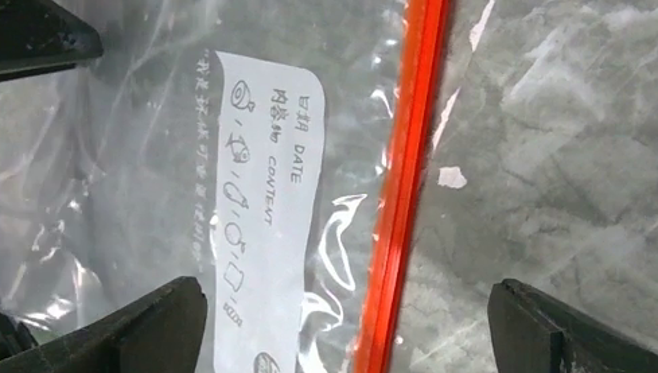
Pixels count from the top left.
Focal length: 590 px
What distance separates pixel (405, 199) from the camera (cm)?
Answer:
Close to 16.7 cm.
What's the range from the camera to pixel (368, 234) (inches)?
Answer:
Its depth is about 7.1 in.
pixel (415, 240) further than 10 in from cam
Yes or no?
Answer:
no
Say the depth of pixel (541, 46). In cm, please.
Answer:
I'd estimate 13.7 cm.
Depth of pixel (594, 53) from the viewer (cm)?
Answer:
Approximately 12.8 cm.
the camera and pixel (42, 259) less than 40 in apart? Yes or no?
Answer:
yes
